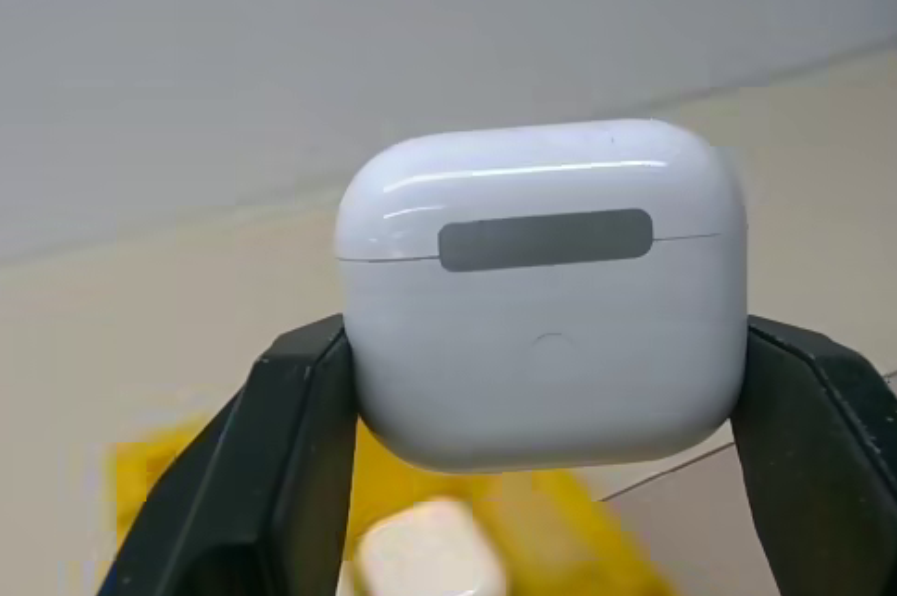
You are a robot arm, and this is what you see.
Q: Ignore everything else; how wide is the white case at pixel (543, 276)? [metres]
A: 0.047 m.
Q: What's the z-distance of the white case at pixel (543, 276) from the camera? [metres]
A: 0.084 m.
